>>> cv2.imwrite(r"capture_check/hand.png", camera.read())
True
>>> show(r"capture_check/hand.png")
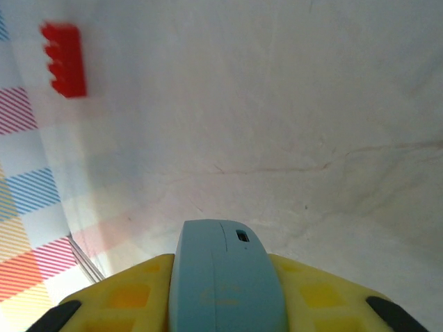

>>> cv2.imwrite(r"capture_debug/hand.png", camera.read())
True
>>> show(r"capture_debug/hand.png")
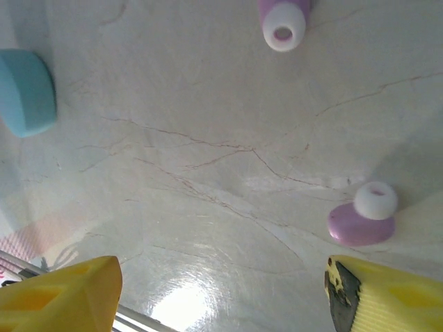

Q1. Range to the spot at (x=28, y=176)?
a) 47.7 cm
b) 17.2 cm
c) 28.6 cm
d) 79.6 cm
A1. c

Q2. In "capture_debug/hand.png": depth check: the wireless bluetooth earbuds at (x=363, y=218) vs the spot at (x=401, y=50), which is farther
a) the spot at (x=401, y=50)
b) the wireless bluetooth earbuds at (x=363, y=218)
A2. b

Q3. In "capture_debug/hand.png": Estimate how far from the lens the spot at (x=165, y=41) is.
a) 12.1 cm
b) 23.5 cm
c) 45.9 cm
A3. a

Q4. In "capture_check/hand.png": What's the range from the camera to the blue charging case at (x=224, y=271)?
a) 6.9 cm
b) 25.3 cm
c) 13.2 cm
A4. a

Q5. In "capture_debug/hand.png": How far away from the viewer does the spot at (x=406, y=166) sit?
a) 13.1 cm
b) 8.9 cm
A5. b

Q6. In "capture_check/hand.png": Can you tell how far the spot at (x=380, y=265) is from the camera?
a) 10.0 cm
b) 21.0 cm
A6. a

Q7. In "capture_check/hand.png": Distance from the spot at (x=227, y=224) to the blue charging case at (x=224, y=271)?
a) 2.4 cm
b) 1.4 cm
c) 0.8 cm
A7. a

